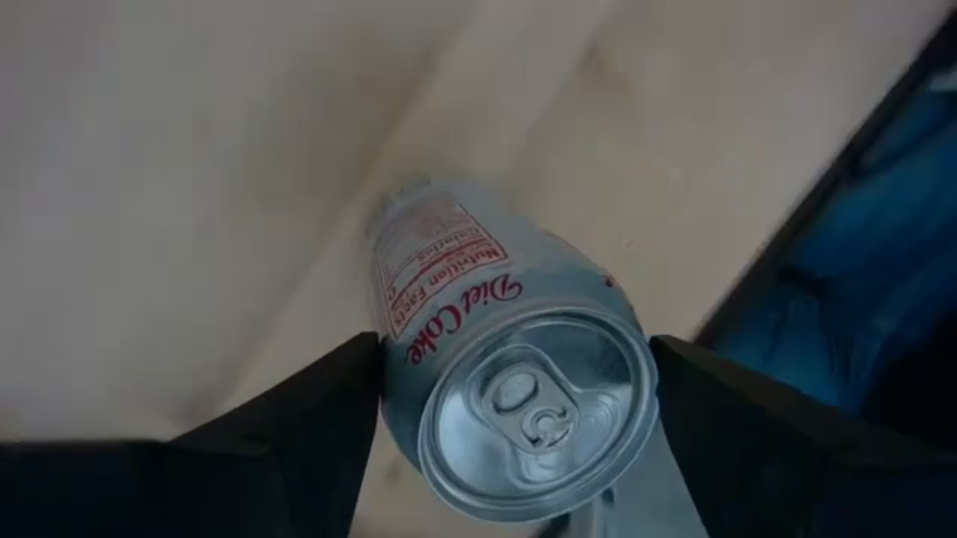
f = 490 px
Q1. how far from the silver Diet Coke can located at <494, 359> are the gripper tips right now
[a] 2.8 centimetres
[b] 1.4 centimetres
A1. [b] 1.4 centimetres

